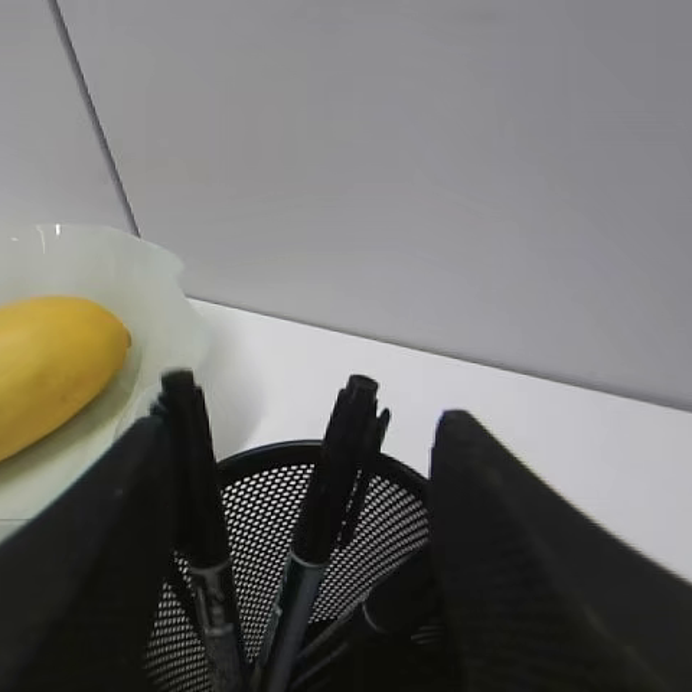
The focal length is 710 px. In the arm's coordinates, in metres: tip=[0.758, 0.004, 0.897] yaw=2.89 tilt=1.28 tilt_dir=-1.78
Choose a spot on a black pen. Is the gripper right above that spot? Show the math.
Black pen: pixel (338, 486)
Going straight down, the gripper lands at: (350, 662)
Offset right in the picture ~ 0.003 m
Offset up in the picture ~ 0.022 m
Picture right, in the arm's axes = (cos(yaw), sin(yaw)) = (cos(2.89), sin(2.89)) = (-0.969, 0.249)
Picture up, in the arm's axes = (-sin(yaw), cos(yaw)) = (-0.249, -0.969)
Move = offset right * picture right + offset up * picture up = 0.003 * (-0.969, 0.249) + 0.022 * (-0.249, -0.969) = (-0.008, -0.021) m
Goal = tip + move = (0.758, 0.004) + (-0.008, -0.021) = (0.750, -0.017) m
Length of the move = sqrt((-0.008)**2 + (-0.021)**2) = 0.022 m
Lined up (within 0.02 m)? 0.022 >= 0.02, so no
